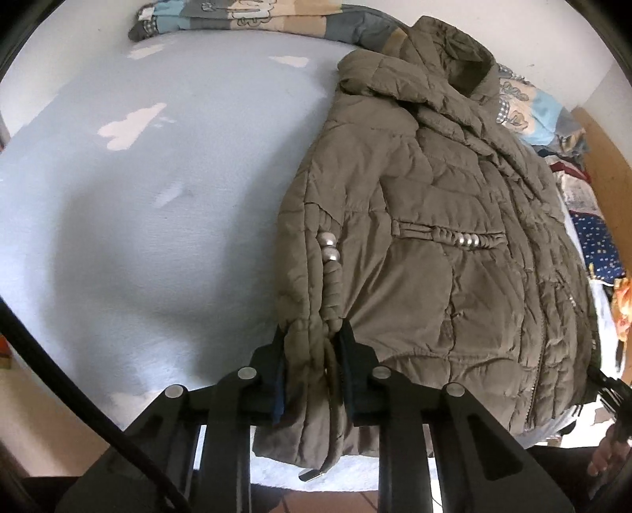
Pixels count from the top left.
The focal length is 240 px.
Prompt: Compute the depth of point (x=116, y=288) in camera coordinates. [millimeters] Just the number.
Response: 129

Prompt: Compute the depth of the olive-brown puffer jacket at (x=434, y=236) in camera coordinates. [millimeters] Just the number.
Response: 163

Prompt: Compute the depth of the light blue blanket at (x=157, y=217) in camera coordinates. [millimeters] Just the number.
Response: 157

